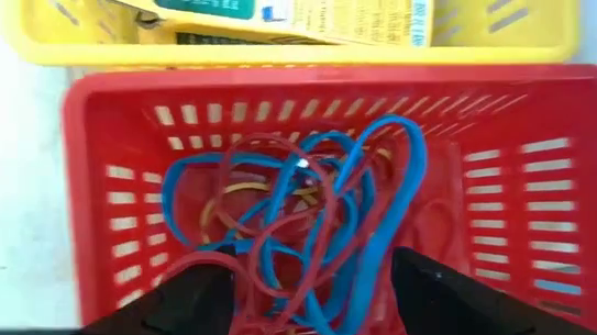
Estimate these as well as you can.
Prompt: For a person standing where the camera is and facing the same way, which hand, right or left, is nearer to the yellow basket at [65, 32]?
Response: left

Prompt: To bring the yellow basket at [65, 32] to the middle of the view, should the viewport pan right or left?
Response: left

